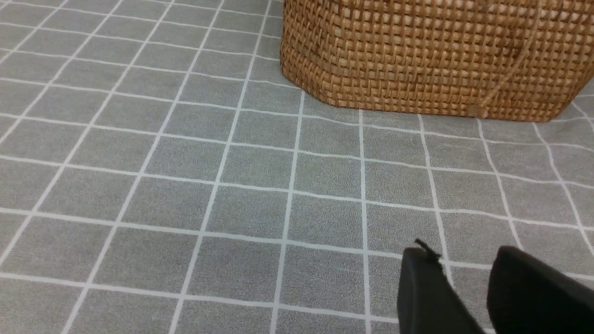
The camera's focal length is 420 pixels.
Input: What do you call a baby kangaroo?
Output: a joey
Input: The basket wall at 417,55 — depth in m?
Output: roughly 0.300 m
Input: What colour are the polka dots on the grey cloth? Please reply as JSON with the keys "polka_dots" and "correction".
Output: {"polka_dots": null, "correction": "The grey cloth has no polka dots; it has a grid of pale lines."}
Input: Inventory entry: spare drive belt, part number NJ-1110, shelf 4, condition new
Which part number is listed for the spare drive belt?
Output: NJ-1110
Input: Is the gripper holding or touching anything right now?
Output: The gripper doesn't appear to be holding anything.
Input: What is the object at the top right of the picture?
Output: a brown woven basket
